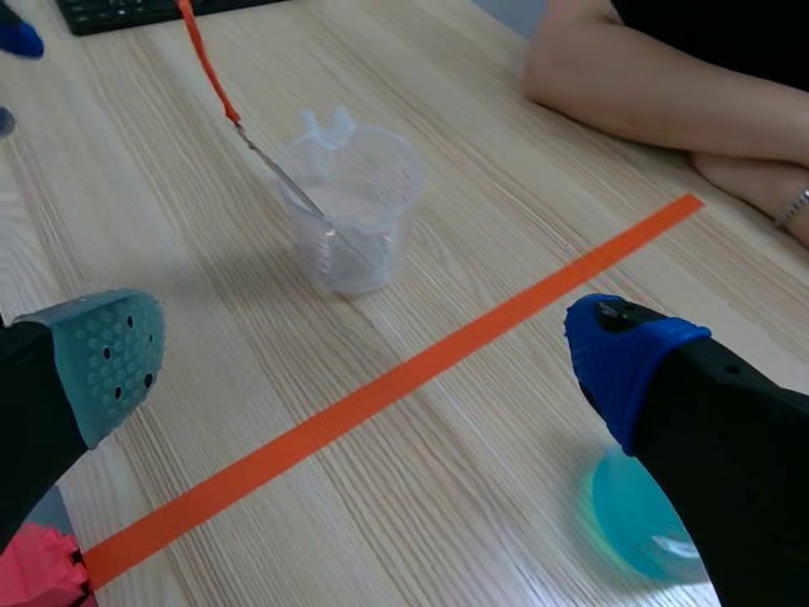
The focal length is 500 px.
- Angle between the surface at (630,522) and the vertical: 5°
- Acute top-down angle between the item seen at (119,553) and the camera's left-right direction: 35°
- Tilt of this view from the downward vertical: 35°
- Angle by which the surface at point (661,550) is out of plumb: 8°
